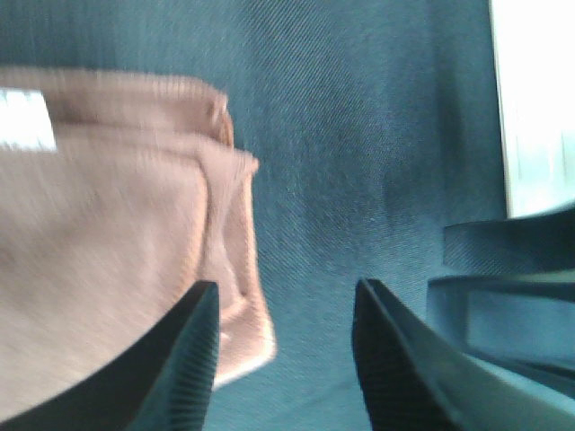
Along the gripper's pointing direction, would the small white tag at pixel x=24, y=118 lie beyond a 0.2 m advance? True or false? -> false
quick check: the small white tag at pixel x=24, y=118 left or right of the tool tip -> Left!
